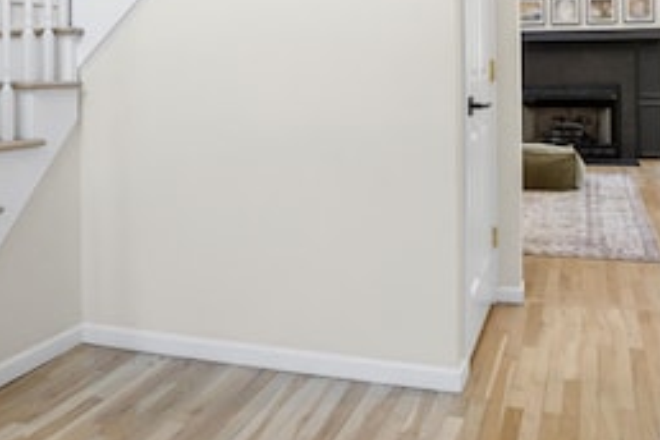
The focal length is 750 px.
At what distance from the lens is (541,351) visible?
3.03m

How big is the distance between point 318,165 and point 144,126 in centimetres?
71

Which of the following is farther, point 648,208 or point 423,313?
point 648,208

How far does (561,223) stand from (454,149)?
3.18 meters

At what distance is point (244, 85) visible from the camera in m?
2.68

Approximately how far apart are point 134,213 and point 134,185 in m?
0.11

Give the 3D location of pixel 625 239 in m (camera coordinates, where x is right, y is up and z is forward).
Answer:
(1.85, -0.09, 4.88)

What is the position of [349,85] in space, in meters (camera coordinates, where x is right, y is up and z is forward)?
(0.06, 0.47, 2.56)

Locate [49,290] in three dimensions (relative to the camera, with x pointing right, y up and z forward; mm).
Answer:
(-1045, -247, 2824)

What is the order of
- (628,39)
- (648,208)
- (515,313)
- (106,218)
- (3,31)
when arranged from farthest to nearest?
(628,39) → (648,208) → (515,313) → (106,218) → (3,31)

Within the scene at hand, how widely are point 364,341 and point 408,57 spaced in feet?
3.25

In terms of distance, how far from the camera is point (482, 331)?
10.6 feet

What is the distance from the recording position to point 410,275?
8.56ft

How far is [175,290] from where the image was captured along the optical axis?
290cm

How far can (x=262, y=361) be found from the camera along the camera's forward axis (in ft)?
9.26

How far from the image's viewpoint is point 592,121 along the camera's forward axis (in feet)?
29.3

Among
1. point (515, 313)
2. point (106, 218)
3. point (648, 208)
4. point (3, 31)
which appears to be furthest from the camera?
point (648, 208)

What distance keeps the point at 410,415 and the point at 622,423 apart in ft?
2.07

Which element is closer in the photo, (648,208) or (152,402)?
(152,402)

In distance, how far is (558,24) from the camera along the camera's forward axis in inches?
363

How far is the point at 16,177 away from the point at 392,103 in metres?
1.32

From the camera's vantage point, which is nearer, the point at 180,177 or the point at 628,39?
the point at 180,177

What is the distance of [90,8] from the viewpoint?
110 inches
